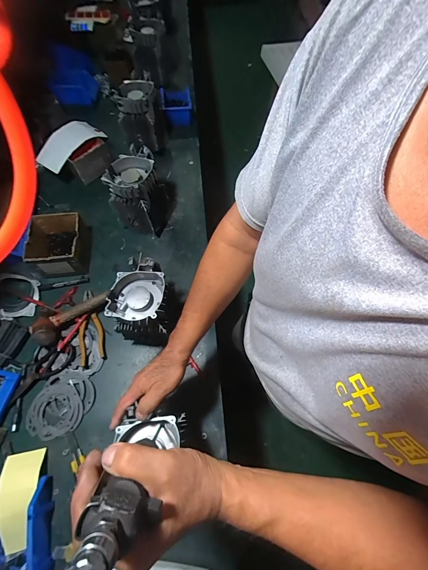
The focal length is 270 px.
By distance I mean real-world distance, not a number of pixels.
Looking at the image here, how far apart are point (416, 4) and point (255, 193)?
0.191 metres

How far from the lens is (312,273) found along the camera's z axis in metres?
0.217

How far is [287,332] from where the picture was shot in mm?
295

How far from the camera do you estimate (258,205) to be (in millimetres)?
329

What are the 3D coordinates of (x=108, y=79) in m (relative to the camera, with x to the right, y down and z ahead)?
(-0.532, -1.034, 1.339)

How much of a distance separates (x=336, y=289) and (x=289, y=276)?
5.1 cm

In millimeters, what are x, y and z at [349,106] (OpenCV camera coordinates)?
(94, -124, 184)

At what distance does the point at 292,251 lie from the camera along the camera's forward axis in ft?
0.769

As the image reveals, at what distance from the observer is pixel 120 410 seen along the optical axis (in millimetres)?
454

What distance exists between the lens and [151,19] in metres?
1.146

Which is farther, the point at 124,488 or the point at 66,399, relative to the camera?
the point at 66,399

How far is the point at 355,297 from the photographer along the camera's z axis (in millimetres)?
185

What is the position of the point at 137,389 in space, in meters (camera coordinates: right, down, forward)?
(-0.129, 0.176, 0.450)

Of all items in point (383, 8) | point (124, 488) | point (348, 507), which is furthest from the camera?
point (348, 507)

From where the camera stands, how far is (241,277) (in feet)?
1.438

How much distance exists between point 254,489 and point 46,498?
0.539 m

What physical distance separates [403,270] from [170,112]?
1.186m

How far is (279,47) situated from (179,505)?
282.6 centimetres

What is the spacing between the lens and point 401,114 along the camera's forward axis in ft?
0.502

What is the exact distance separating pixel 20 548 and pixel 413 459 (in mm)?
743

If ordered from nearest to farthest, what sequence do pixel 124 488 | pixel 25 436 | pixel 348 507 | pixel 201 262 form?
pixel 124 488 < pixel 348 507 < pixel 201 262 < pixel 25 436

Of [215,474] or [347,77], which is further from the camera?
[215,474]
